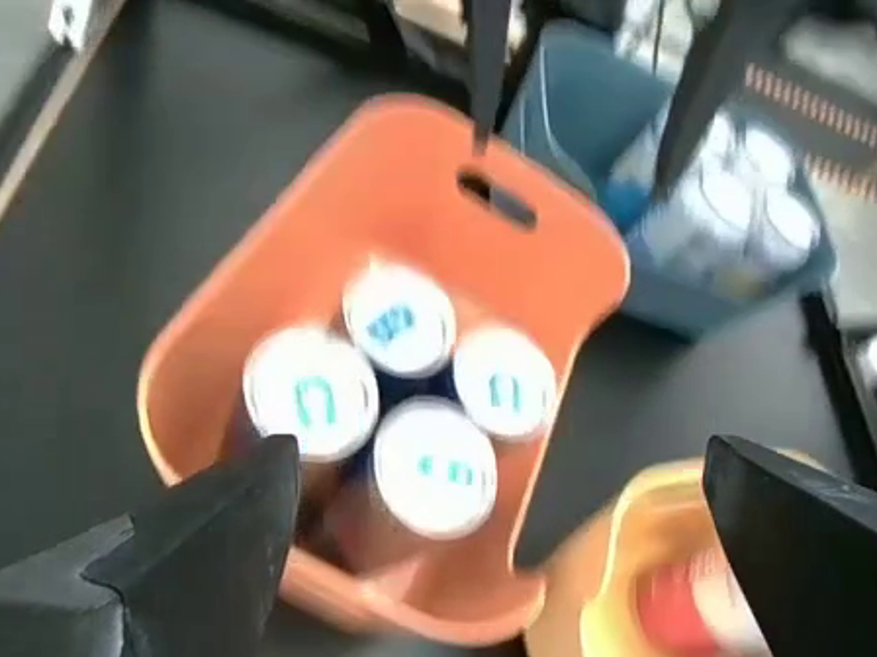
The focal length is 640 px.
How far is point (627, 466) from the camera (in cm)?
47.1
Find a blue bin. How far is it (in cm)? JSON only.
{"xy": [592, 98], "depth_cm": 53.7}
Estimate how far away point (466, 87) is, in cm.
59.8
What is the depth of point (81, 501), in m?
0.31
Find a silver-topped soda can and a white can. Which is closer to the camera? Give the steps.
Silver-topped soda can: pixel (417, 505), depth ~ 23.6 cm
White can: pixel (396, 304), depth ~ 28.2 cm
Comparison: 23.6 < 28.2
Closer: silver-topped soda can
